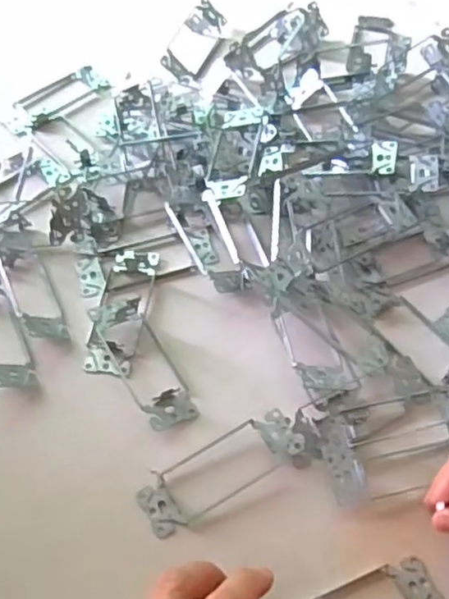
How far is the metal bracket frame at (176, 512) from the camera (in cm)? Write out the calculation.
Edges: (144, 514), (301, 430)
Physical span ≈ 11.3 cm
Apparent span = √((301 − 144)² + (514 − 430)²) = 178 px
Focal length ≈ 630 px
Distance = focal length × physical span / apparent span = 630 × 11.3 / 178 = 40.0 cm
